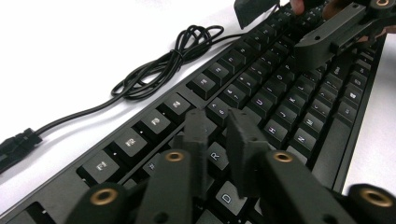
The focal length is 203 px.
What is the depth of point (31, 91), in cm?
14.3
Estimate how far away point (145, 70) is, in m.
0.161
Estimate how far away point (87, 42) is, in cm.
18.2
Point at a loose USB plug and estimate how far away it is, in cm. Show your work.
Pixel: (18, 142)
Edges: (9, 138), (22, 158)
Span in the image = √((22 - 9)² + (158 - 138)²) = 24 px
Physical span ≈ 1.3 cm
Depth = focal length · physical span / span in the image = 203 · 1.3 / 24 = 11.0 cm
